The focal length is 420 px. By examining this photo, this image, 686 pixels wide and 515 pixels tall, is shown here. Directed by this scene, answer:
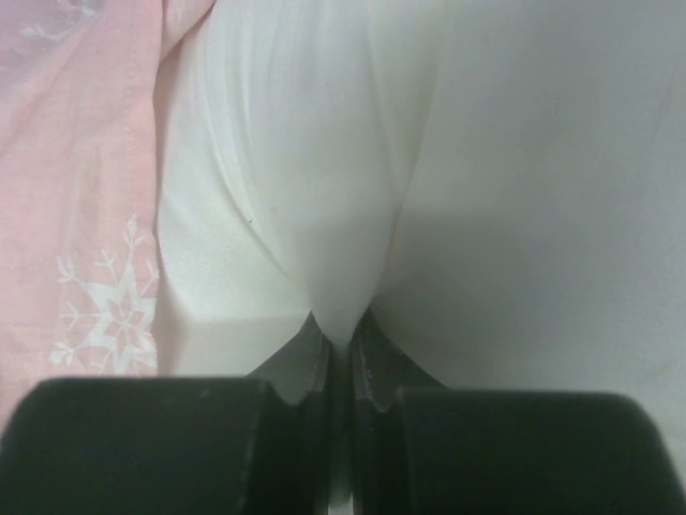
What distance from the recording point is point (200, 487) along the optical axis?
2.8 cm

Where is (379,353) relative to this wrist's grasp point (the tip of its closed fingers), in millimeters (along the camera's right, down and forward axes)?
(9, 3, -55)

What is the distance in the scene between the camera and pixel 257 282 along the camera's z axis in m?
0.246

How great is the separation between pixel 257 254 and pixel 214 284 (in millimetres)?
33

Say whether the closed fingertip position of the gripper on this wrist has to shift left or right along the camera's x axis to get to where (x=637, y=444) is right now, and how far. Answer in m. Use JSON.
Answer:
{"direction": "right", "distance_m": 0.022}

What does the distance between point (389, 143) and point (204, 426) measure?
0.668 feet

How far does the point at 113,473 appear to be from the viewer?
2.8 cm

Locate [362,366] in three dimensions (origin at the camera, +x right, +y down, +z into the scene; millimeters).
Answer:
(4, 22, 87)

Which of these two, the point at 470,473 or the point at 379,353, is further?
the point at 379,353

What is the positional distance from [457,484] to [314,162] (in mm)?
209

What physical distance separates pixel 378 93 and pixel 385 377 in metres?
0.173

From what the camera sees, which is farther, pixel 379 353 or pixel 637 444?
pixel 379 353

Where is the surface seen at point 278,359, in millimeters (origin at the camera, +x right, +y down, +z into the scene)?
(-15, 21, 90)

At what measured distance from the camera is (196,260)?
9.85 inches

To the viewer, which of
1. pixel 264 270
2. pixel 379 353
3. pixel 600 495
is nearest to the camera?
pixel 600 495

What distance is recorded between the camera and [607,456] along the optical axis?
0.095 feet

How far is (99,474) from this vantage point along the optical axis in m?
0.028

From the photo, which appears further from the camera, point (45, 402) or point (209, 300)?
point (209, 300)

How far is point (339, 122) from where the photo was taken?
218 millimetres

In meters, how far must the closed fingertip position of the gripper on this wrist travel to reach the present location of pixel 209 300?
0.129

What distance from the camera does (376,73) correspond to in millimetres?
213

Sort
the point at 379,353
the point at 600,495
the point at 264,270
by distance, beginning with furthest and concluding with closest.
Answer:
1. the point at 264,270
2. the point at 379,353
3. the point at 600,495

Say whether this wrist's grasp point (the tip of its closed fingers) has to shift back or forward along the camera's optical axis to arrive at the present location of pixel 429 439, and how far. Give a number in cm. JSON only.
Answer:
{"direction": "back", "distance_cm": 12.0}

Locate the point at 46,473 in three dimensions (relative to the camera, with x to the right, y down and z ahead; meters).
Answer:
(-0.021, 0.015, 0.028)

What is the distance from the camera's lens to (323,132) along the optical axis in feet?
0.724
